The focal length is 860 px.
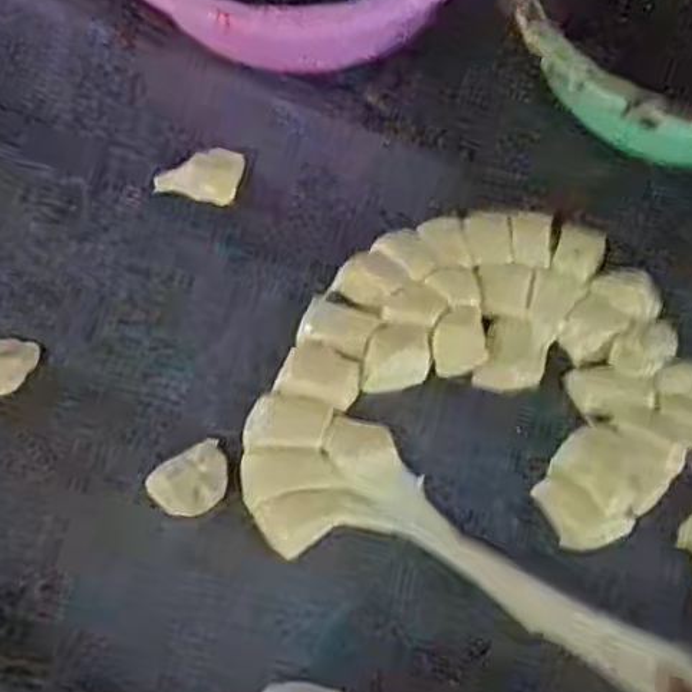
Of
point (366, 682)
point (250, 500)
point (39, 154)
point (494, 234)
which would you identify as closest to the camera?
point (366, 682)

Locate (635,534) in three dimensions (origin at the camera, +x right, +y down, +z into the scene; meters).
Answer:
(0.203, 0.131, 0.598)

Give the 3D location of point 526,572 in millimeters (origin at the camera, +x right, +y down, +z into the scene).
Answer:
(123, 152, 589)

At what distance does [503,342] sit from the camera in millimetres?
662

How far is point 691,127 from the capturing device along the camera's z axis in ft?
1.983

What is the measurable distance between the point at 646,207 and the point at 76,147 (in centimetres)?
50.3

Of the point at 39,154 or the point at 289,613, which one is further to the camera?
the point at 39,154

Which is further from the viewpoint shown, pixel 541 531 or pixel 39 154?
pixel 39 154

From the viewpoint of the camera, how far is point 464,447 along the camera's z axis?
63.4 cm

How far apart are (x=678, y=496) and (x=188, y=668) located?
13.85 inches

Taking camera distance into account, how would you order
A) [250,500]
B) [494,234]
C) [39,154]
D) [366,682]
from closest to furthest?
1. [366,682]
2. [250,500]
3. [494,234]
4. [39,154]

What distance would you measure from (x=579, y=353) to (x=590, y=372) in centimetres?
1.7

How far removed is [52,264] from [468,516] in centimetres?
39.4

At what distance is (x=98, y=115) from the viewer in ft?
2.616

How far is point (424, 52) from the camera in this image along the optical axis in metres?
0.733

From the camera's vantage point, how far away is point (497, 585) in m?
0.577

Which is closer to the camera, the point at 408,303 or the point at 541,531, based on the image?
the point at 541,531

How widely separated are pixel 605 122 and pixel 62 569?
505mm

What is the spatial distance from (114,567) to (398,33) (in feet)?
1.587

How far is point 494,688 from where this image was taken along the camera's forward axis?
0.541 meters

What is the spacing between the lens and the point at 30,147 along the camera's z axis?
78.9cm

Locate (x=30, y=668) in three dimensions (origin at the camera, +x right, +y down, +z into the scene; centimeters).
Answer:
(-20.3, 20.8, 59.8)

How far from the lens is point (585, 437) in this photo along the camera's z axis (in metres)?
0.607
